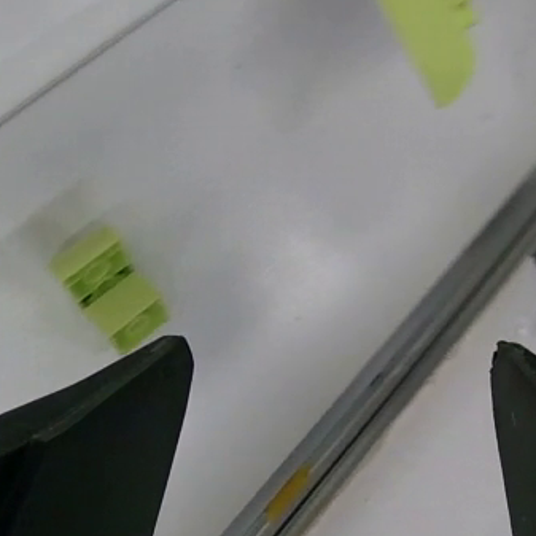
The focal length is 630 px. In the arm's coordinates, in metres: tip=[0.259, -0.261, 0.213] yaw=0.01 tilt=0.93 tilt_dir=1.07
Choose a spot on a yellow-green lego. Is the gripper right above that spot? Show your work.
Yellow-green lego: pixel (94, 269)
Spot straight below the gripper: (143, 284)
Gap right in the picture ≈ -0.023 m
Gap up in the picture ≈ 0.009 m
Picture right, in the arm's axes = (cos(yaw), sin(yaw)) = (cos(0.01), sin(0.01)) = (1.000, 0.010)
Picture up, in the arm's axes = (-sin(yaw), cos(yaw)) = (-0.010, 1.000)
Move = gap right · picture right + gap up · picture up = -0.023 · (1.000, 0.010) + 0.009 · (-0.010, 1.000) = (-0.023, 0.009) m
New position = tip + move = (0.259, -0.261) + (-0.023, 0.009) = (0.236, -0.252) m
Length of the move = √((-0.023)² + 0.009²) = 0.025 m
Lined up (within 0.02 m)? 0.025 ≥ 0.02, so no
